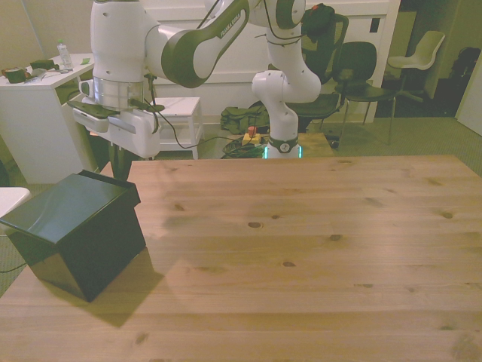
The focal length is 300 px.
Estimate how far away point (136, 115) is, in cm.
51.4
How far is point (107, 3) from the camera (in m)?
0.458
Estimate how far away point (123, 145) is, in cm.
55.9
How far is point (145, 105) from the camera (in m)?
0.513
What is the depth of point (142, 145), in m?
0.524
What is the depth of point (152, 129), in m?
0.522
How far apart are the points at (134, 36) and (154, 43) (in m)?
0.043
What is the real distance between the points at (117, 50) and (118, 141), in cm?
16.1
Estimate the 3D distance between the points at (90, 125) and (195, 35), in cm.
28.2
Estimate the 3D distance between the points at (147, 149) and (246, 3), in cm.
36.8
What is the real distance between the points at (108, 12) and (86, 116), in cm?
22.0
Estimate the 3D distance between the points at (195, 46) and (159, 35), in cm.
7.6
